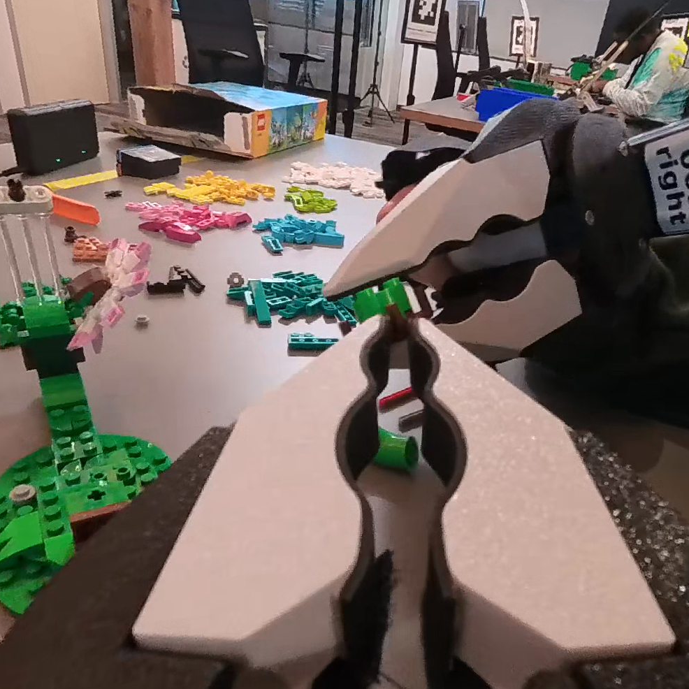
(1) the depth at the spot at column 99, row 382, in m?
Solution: approx. 0.296 metres
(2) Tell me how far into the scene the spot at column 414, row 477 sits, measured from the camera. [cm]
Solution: approx. 24.9 centimetres
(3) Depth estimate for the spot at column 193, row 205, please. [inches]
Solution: approx. 22.9 inches
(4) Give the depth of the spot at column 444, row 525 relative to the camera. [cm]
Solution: approx. 7.5 centimetres
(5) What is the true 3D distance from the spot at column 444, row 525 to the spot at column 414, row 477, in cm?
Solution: approx. 17.8 centimetres
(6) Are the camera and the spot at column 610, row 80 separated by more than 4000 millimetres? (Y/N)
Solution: N
